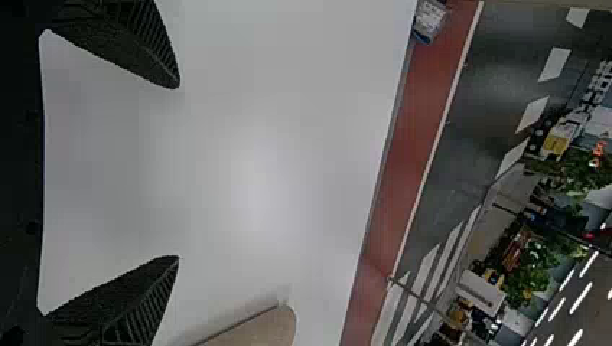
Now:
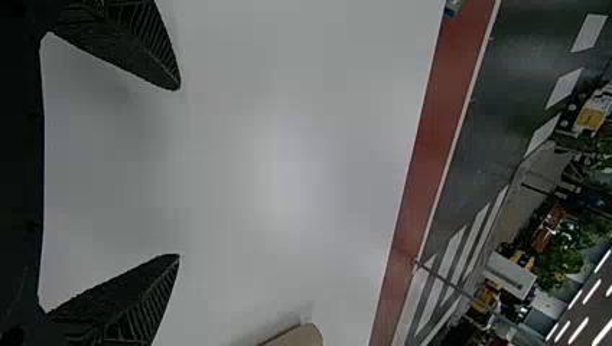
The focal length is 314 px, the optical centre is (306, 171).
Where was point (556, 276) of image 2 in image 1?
[524, 294]
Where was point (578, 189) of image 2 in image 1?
[543, 211]
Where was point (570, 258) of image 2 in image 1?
[537, 277]
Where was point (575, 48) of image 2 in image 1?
[542, 77]
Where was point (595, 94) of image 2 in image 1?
[560, 121]
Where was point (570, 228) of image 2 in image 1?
[538, 247]
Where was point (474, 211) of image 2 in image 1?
[447, 229]
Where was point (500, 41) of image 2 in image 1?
[472, 68]
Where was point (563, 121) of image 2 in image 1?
[531, 145]
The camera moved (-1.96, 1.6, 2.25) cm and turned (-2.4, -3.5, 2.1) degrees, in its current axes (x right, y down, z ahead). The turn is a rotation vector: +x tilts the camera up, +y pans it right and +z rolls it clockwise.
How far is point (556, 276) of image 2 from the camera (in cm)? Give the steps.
In image 1: (524, 294)
Lens distortion: small
With the camera's turn undone = (524, 294) rotated by (2.4, 3.5, -2.1) degrees = (554, 276)
Disparity in x = 554 - 556 = -2 px, too small to triangulate
Depth by eye ≈ 846.2 cm
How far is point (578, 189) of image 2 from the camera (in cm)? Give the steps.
In image 1: (543, 211)
Lens distortion: small
With the camera's turn undone = (543, 211) rotated by (2.4, 3.5, -2.1) degrees = (575, 190)
Disparity in x = 575 - 578 = -3 px, too small to triangulate
Depth by eye ≈ 811.2 cm
